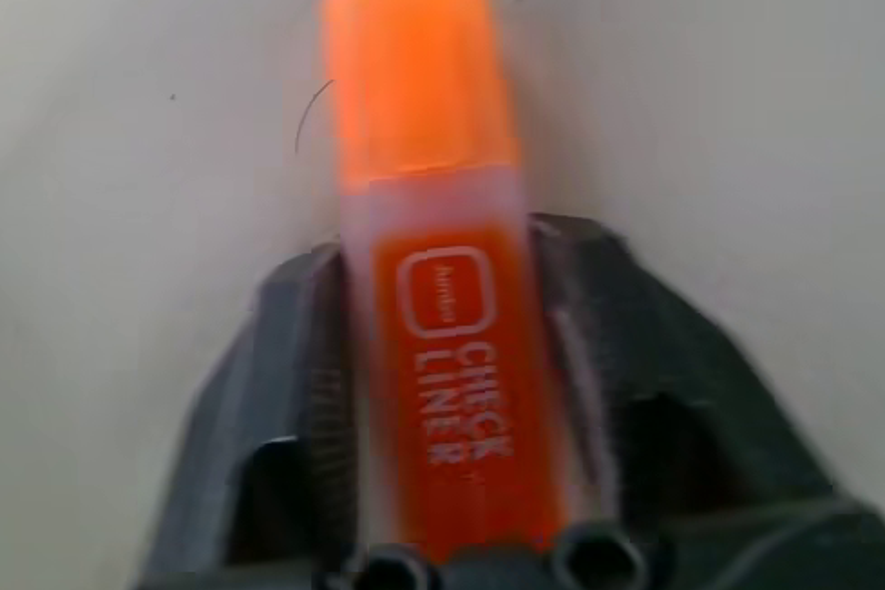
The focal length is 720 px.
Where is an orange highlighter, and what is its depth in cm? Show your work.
Pixel: (460, 388)
Endpoints: (350, 278), (528, 248)
Size in the image = √((528 - 350)² + (278 - 248)²) = 181 px
Actual size ≈ 2.3 cm
Distance = focal length × actual size / size in the image = 720 × 2.3 / 181 = 9.1 cm
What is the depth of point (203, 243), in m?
0.105
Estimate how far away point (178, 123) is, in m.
0.112
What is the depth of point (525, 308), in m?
0.088
